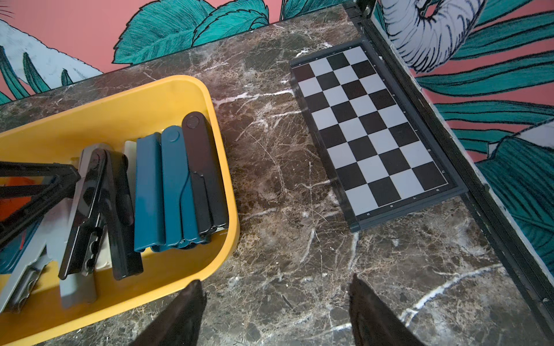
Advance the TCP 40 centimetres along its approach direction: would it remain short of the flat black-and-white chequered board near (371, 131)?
nope
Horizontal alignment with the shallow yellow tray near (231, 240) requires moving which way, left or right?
left
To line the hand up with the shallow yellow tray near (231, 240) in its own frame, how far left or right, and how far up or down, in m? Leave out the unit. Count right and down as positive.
(-0.042, 0.044)
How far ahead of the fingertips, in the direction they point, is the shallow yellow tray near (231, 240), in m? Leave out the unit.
0.078
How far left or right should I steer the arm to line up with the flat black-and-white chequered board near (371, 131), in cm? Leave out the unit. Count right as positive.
12.3
